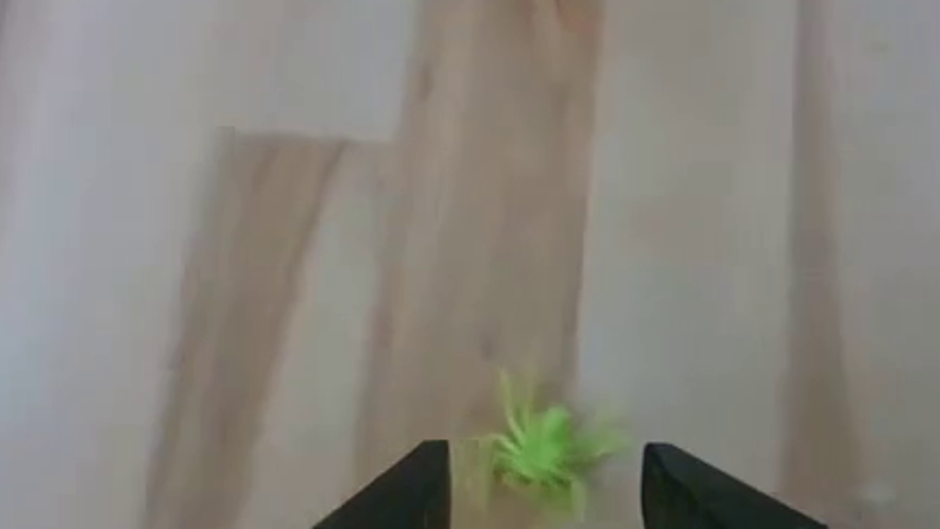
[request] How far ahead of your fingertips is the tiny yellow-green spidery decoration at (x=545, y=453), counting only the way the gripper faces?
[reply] around 3.3 cm
